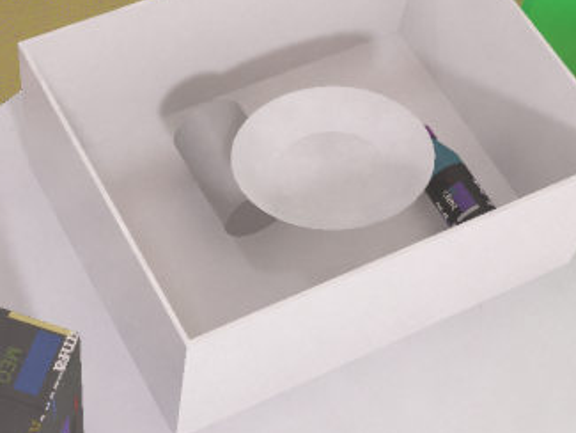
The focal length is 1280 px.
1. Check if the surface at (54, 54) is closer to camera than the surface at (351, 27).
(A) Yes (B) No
A
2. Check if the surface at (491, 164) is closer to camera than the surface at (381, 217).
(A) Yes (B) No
B
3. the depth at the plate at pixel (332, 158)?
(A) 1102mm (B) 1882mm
A
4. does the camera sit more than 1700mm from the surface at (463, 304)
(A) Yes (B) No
B
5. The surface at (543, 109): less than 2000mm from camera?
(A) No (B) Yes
B
